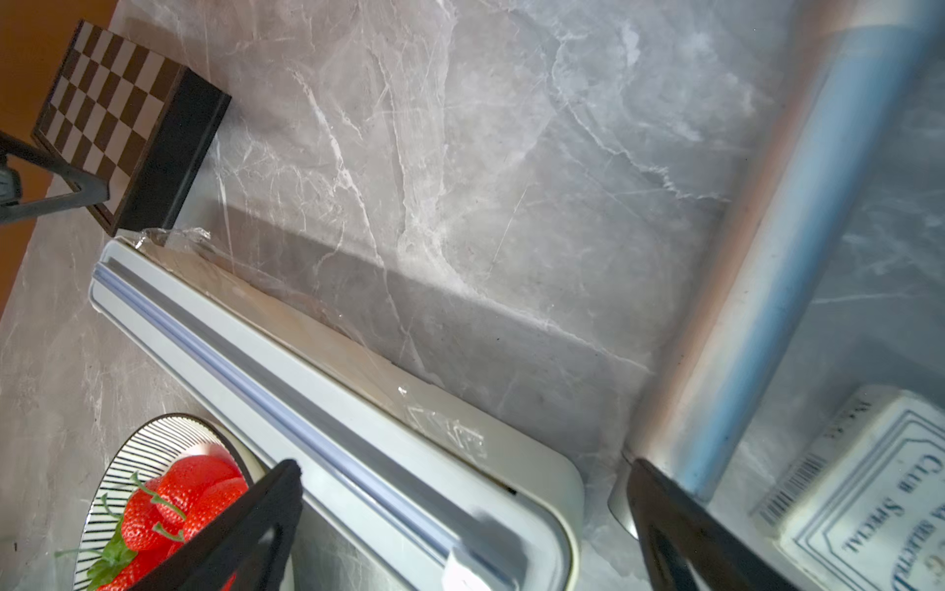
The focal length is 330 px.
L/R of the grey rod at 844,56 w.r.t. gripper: right
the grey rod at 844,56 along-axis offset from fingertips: 71 millimeters
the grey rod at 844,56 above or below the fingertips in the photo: above
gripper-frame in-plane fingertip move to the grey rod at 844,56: right by 128 millimeters / up by 103 millimeters
